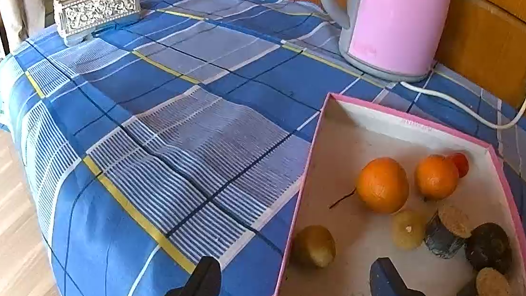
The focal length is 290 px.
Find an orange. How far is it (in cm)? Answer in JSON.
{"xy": [382, 188], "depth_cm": 19.3}
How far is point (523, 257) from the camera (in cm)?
17.6
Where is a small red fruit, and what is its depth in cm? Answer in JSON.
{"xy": [459, 158], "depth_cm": 24.5}
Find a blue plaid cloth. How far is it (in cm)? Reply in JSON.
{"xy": [163, 137], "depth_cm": 24.4}
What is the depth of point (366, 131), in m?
0.282
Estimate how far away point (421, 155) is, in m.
0.271
